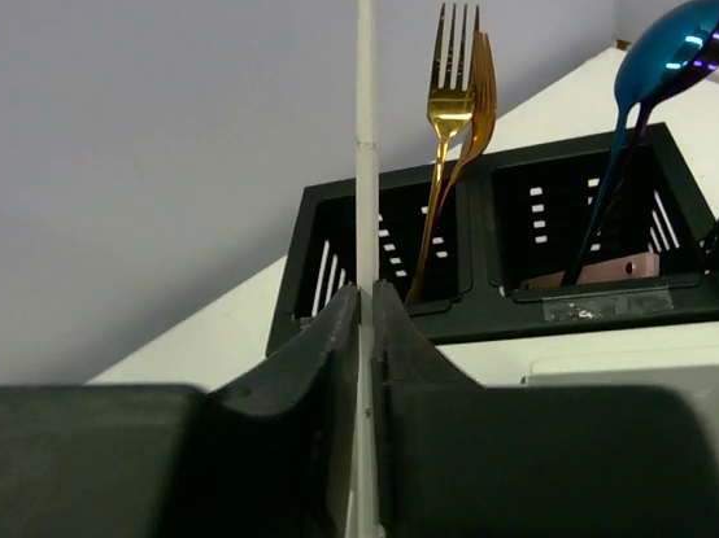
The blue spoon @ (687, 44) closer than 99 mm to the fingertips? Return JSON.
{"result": false}

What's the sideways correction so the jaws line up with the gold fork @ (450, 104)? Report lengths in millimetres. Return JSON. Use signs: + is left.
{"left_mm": -38}

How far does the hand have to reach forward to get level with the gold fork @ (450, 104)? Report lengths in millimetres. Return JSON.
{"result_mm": 129}

